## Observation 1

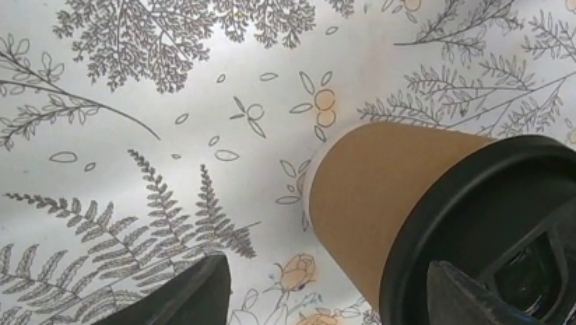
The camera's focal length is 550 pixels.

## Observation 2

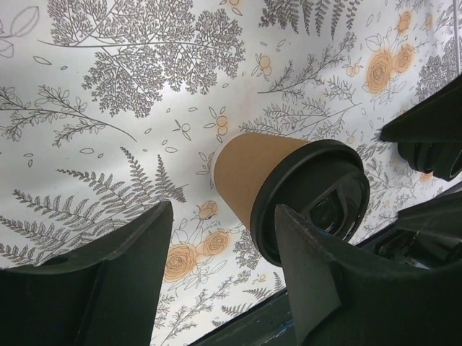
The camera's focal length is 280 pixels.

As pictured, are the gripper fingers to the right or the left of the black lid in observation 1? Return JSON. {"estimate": "left"}
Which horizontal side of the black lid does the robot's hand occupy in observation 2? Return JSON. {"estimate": "left"}
